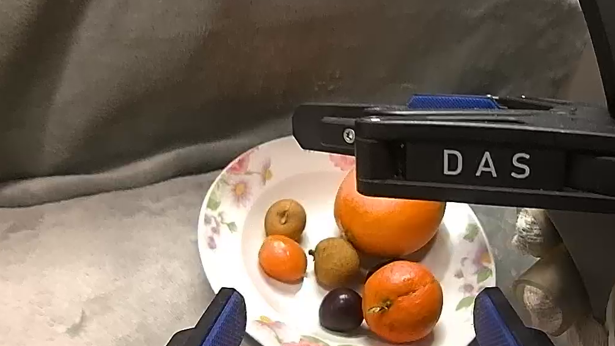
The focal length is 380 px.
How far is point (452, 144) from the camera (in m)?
0.08
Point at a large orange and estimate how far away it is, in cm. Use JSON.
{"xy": [379, 226], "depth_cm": 20.1}
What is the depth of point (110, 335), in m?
0.15
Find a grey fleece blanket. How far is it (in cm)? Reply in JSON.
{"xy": [93, 30], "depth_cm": 15.8}
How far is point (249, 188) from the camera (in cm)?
22.7
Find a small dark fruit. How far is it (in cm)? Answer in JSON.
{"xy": [342, 315], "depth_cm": 18.5}
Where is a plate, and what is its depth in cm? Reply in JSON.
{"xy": [277, 169], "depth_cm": 24.5}
